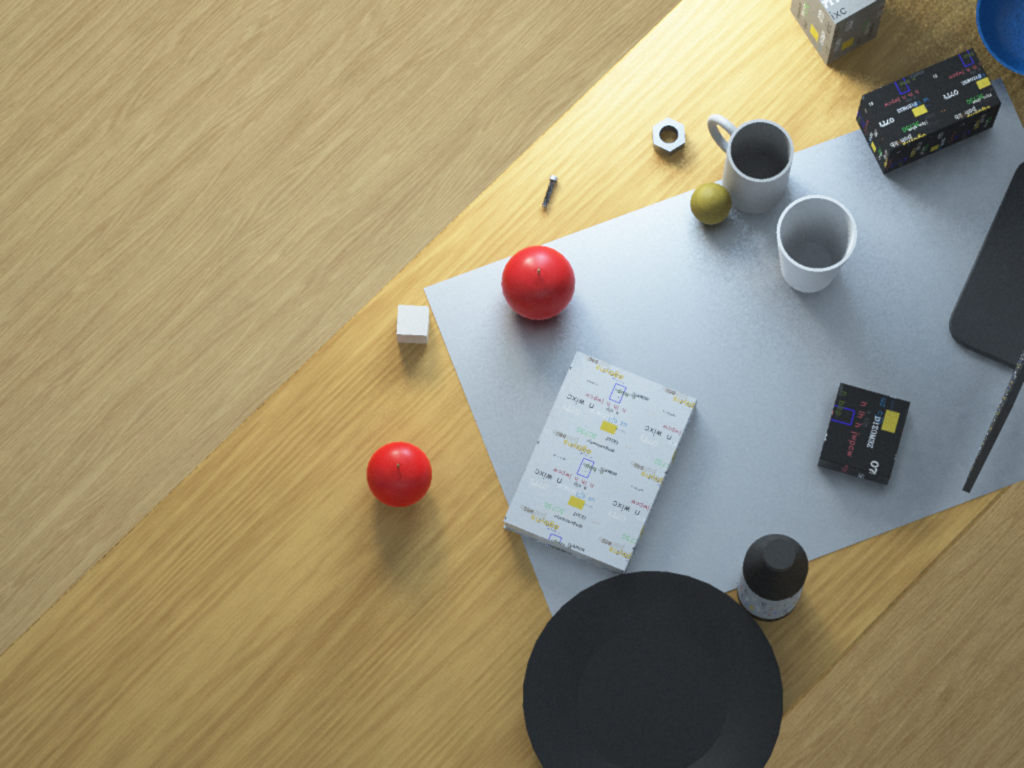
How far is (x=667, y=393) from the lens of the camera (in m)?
3.694

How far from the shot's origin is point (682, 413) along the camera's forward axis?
3.688 metres

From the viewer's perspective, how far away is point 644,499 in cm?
366.5

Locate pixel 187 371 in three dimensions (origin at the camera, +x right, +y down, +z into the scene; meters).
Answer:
(-0.400, -0.015, 4.531)

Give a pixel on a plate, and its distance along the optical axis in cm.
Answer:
[652, 679], 364.0 cm

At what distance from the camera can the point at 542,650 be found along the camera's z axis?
11.923 ft

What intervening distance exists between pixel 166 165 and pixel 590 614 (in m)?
1.193

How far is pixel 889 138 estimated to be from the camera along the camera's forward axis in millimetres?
3717

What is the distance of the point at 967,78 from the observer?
3734 millimetres

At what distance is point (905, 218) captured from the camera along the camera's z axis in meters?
3.772

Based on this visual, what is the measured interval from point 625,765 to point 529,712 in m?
0.108

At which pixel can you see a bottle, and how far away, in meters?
[772, 577], 3.528 meters

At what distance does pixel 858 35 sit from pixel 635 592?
62.6cm

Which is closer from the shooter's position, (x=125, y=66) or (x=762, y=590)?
(x=762, y=590)

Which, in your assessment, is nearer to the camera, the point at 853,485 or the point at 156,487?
the point at 853,485

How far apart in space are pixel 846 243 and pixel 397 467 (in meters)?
0.504

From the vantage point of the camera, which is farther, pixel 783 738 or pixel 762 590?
pixel 783 738

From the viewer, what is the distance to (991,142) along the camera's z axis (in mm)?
3794

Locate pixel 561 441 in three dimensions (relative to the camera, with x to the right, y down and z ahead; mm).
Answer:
(50, 58, 3681)
